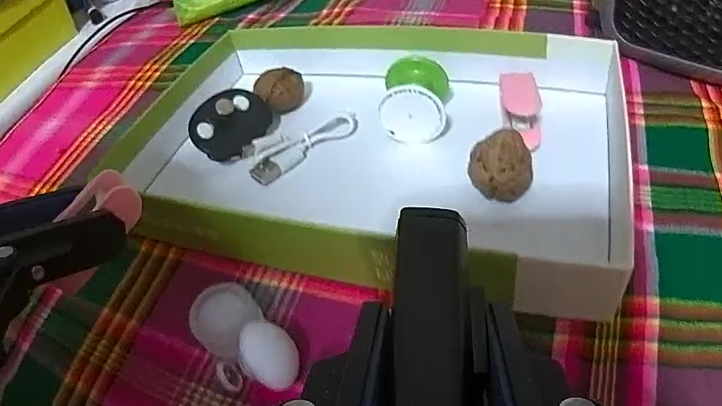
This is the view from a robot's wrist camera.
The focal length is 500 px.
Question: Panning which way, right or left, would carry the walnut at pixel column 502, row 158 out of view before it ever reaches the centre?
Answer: Left.

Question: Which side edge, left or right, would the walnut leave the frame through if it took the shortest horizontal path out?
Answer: Right.

